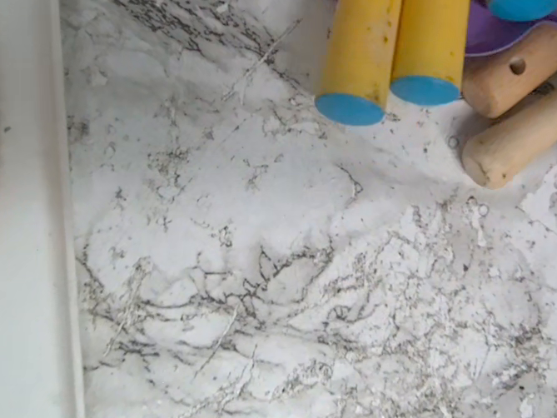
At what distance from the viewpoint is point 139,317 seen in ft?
0.679

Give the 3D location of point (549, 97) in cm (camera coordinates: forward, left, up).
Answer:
(23.1, -11.1, 4.4)

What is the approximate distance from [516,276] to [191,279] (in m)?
0.141

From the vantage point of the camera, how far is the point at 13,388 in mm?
194

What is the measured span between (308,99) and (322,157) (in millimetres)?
23

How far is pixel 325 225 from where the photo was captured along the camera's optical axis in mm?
225

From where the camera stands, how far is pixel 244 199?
216 mm

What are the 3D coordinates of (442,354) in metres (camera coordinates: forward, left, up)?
(0.242, -0.068, -0.055)

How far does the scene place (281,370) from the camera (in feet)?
0.730

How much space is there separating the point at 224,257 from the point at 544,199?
0.146 metres

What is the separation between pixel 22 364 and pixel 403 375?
145 millimetres

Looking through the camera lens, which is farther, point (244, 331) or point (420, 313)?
point (420, 313)

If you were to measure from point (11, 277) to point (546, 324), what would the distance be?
0.721 feet

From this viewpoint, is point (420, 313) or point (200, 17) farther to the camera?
point (420, 313)

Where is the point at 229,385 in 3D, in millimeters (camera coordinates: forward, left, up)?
(217, 19, -61)

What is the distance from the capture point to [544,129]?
0.227 m

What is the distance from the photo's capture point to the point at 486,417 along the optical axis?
0.814 ft

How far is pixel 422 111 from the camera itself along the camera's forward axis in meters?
0.235

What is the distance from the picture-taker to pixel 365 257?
0.756 ft

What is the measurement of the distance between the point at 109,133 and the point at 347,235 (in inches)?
3.94
